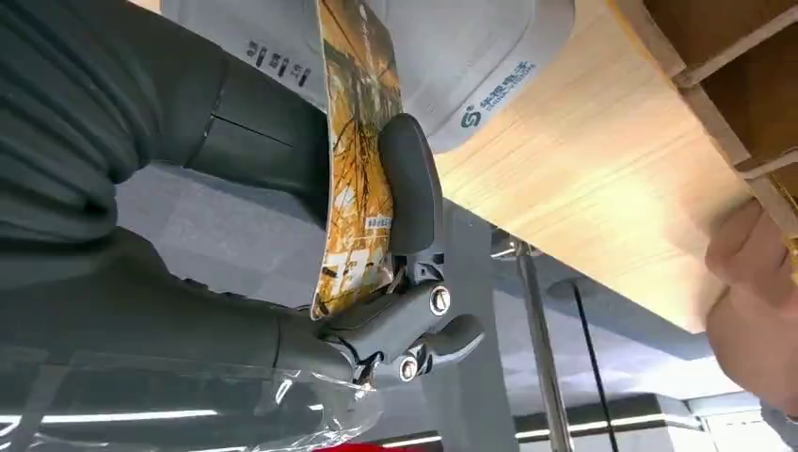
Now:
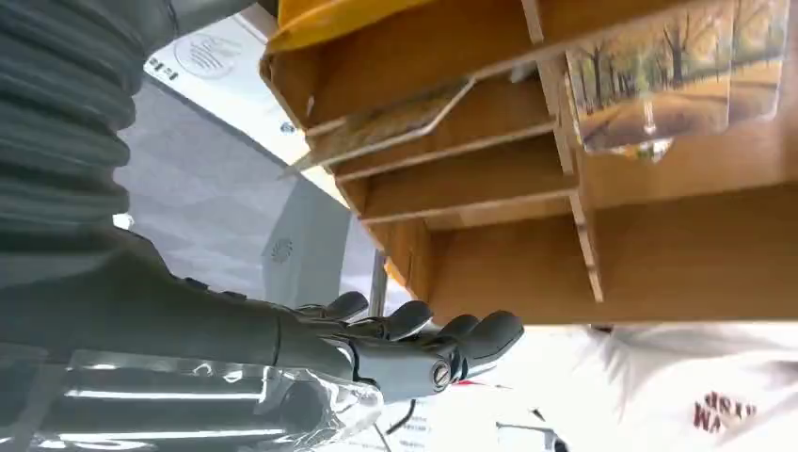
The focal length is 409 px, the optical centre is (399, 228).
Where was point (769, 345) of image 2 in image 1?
out of view
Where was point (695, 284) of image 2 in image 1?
out of view
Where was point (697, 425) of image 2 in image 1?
out of view
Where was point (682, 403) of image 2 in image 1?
out of view
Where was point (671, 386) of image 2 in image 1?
out of view
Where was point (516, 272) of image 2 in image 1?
out of view
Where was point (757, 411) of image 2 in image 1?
out of view
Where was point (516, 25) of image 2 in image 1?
out of view
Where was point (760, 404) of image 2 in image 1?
out of view
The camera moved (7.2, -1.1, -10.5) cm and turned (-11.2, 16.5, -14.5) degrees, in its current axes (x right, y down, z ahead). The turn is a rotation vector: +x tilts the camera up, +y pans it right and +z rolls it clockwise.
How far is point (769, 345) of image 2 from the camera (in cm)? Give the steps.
Match in image 1: out of view, so can't triangulate
Depth by eye ≈ 66.6 cm
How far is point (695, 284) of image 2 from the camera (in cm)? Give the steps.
Match in image 1: out of view, so can't triangulate
Depth by eye ≈ 19.0 cm
